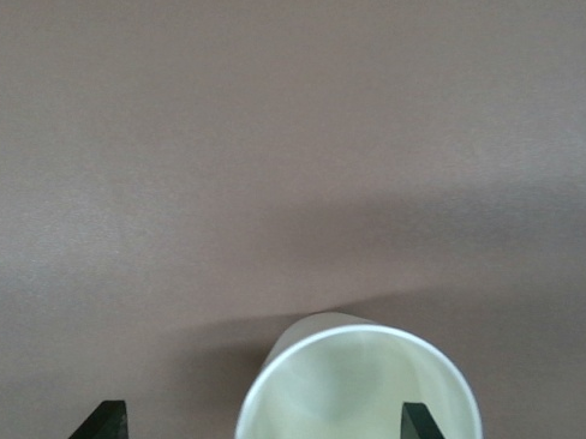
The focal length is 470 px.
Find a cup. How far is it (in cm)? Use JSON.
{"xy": [320, 418], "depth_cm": 22.3}
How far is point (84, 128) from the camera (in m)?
0.215
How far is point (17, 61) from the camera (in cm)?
21.3
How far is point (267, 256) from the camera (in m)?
0.221
